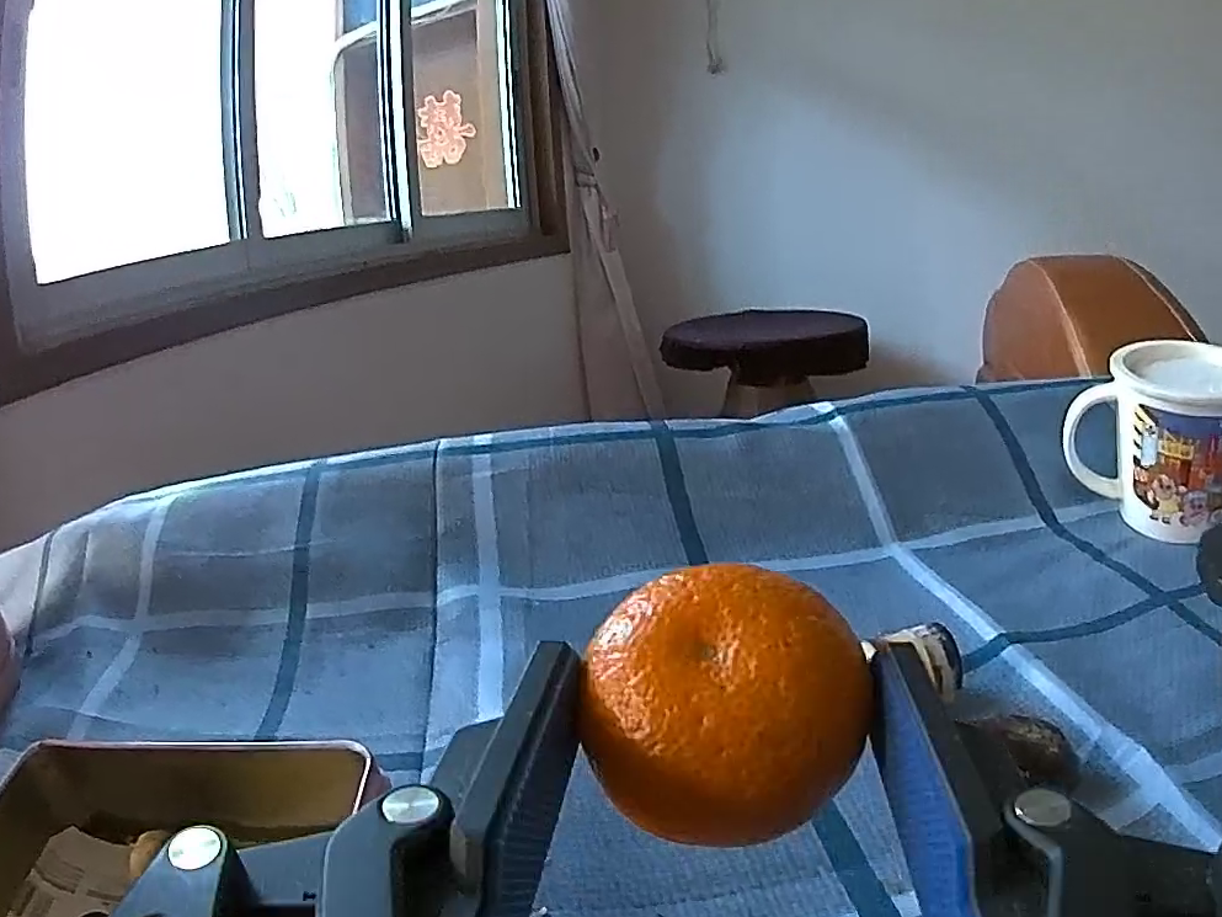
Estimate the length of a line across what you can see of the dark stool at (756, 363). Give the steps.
True size ≈ 57.6 cm
Endpoints: (666, 363), (866, 363)
Size in pixels = 866 - 666 = 200 px
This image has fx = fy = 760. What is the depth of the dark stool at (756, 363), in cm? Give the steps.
Depth = focal length · true size / size in pixels = 760 · 57.6 / 200 = 218.9 cm
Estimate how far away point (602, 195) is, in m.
2.398
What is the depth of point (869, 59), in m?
2.217
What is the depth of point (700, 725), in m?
0.100
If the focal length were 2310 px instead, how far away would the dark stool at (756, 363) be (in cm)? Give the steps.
Depth = focal length · true size / size in pixels = 2310 · 57.6 / 200 = 665.3 cm
